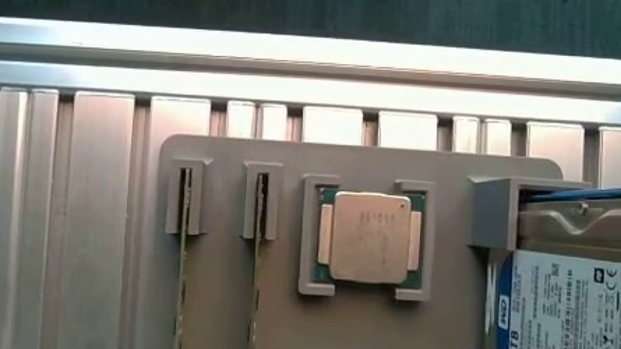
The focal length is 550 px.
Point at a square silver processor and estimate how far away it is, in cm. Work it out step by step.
Position in the image: (371, 224)
Edges: (367, 283), (372, 193)
Apparent span = sqrt((372 - 367)^2 + (283 - 193)^2) = 90 px
Physical span ≈ 4.3 cm
Distance = focal length * physical span / apparent span = 550 * 4.3 / 90 = 26.3 cm
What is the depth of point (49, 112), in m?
0.29
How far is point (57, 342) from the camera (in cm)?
28.2
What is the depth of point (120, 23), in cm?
111.7
